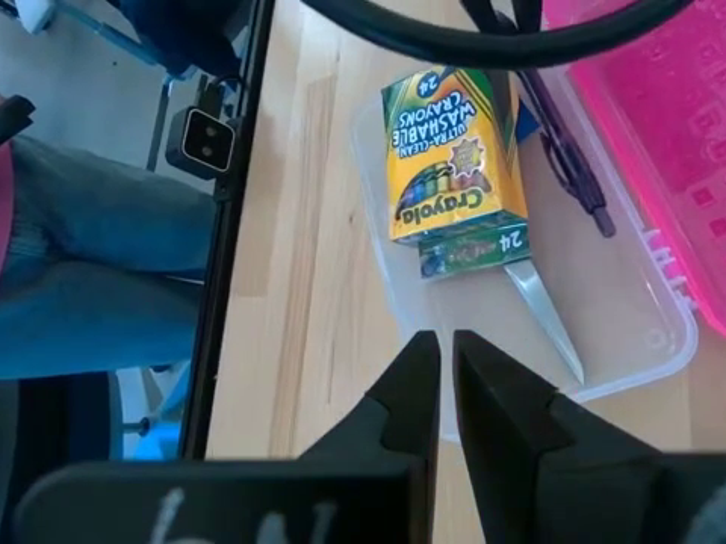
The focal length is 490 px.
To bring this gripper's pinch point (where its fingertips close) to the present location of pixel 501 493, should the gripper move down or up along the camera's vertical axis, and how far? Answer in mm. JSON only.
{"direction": "down", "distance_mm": 18}

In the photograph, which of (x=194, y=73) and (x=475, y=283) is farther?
(x=194, y=73)

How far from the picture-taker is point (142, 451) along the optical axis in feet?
4.923

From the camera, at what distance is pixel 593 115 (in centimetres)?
25.9

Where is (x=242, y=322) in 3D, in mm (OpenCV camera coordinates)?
(-94, 40, 396)

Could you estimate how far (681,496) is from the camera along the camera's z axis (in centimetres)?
3.4

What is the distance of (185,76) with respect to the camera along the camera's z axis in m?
1.407

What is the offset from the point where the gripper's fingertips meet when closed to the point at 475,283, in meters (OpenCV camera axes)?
(0.046, -0.012, 0.172)

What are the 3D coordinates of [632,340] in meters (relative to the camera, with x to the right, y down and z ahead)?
(0.131, 0.033, 0.225)

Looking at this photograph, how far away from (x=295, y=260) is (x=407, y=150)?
13.9cm

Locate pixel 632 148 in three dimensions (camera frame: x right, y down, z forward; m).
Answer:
(0.142, -0.065, 0.244)

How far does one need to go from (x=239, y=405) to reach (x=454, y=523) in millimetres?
188

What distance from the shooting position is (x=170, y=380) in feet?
5.443

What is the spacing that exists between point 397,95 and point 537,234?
0.116m

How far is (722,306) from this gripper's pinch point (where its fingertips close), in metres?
0.168

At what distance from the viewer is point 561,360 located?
24.2 centimetres

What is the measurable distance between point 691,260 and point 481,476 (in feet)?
0.590

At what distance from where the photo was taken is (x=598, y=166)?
0.252m

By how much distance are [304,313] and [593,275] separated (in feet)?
0.654

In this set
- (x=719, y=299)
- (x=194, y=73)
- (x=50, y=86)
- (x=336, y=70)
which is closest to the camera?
(x=719, y=299)

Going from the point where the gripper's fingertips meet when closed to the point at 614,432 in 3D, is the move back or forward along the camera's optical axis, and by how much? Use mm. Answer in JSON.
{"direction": "back", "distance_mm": 48}

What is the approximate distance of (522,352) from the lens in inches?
10.00

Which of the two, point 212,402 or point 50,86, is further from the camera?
point 50,86

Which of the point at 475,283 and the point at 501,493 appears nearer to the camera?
the point at 501,493

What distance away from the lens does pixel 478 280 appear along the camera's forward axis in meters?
0.278

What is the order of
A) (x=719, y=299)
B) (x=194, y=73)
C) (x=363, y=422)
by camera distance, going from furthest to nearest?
1. (x=194, y=73)
2. (x=719, y=299)
3. (x=363, y=422)

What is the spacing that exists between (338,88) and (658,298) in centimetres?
28.2
